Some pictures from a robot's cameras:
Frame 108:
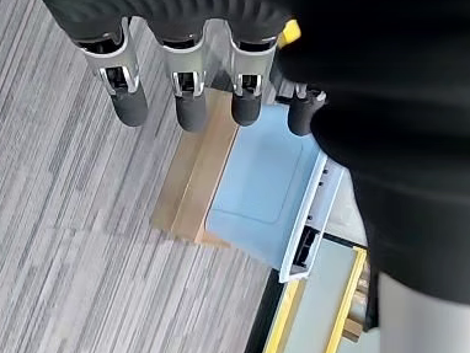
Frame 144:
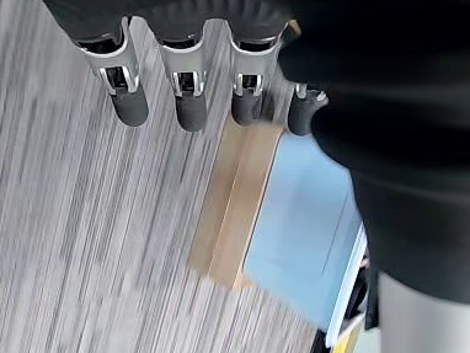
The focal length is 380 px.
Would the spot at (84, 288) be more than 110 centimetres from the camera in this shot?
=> No.
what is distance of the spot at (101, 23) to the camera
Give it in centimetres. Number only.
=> 10.5
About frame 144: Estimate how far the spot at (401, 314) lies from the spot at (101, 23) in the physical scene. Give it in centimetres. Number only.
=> 10.0
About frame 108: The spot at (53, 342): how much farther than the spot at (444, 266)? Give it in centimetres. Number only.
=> 76.8
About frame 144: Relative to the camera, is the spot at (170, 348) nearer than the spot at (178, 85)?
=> No.
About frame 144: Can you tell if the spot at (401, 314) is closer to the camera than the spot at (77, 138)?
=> Yes.
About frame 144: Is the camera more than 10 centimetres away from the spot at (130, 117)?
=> Yes.
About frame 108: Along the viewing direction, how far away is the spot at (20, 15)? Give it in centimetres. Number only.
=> 59.9
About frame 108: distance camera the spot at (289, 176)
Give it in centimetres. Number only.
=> 94.1
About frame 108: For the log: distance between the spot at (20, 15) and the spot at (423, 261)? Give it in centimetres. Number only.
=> 70.0
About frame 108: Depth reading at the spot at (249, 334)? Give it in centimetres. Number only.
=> 202.5
